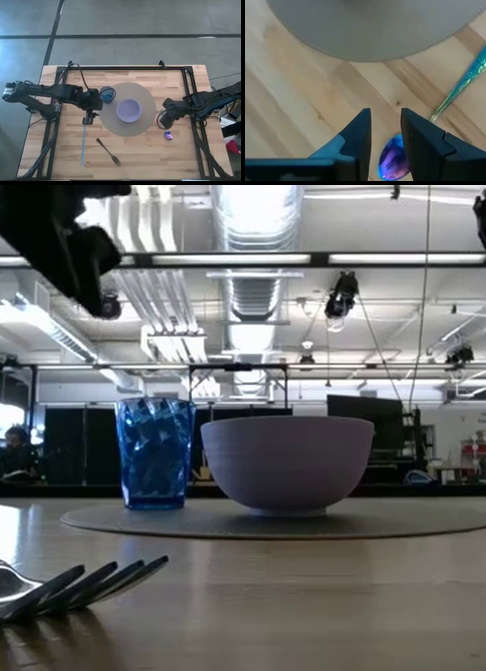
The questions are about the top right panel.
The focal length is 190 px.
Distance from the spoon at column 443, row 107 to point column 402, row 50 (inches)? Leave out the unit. 3.3
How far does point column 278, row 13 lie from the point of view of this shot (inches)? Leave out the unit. 11.2
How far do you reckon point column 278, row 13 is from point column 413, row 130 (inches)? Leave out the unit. 11.2
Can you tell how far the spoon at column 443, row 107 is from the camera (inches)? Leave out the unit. 8.8
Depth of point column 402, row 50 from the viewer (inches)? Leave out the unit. 9.1
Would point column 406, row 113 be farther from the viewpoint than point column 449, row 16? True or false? False.
